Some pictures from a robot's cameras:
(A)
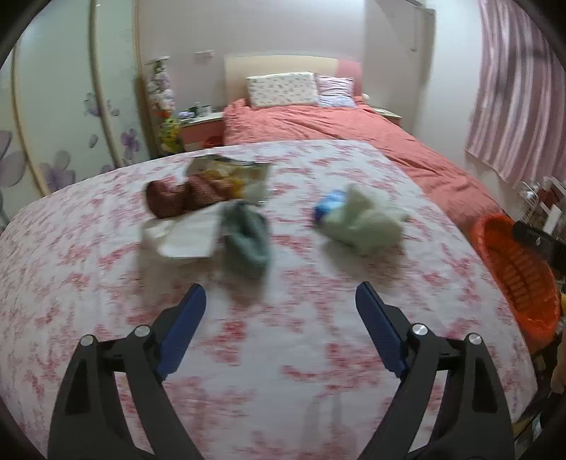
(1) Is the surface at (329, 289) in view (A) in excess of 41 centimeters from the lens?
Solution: No.
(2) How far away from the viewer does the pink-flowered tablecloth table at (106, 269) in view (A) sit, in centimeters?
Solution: 18.2 centimeters.
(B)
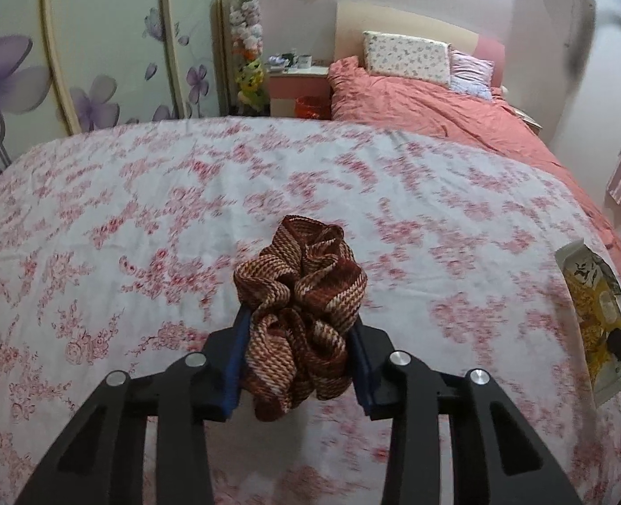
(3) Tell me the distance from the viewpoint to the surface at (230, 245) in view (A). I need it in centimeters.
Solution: 17.3 centimeters.
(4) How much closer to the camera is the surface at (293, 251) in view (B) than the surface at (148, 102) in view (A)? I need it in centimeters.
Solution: 145.8 centimeters.
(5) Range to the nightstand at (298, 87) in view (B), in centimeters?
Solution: 165.3 centimeters.
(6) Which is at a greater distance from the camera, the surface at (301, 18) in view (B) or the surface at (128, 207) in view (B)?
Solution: The surface at (301, 18) in view (B).
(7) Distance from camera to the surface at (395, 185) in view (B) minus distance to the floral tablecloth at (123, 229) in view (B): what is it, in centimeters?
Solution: 5.6 centimeters.
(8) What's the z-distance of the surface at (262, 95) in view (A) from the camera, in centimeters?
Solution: 171.3 centimeters.
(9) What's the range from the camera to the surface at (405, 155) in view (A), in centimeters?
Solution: 107.8 centimeters.
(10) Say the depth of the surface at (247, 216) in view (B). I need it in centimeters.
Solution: 21.1 centimeters.
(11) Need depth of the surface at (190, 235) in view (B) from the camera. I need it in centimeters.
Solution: 19.5 centimeters.
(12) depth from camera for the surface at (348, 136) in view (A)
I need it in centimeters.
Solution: 124.2 centimeters.
